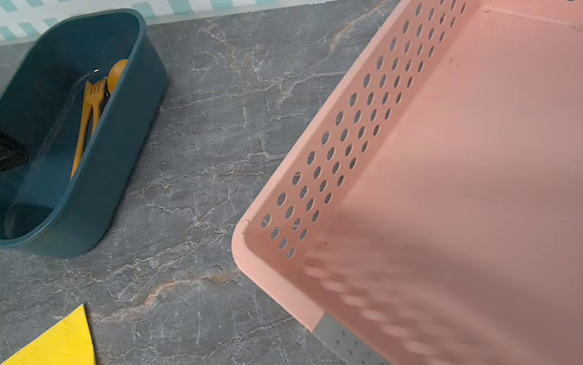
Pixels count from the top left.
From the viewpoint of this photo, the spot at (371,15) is 15in away.
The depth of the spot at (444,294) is 9in.
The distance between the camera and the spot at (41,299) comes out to 13in.
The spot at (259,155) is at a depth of 13in.
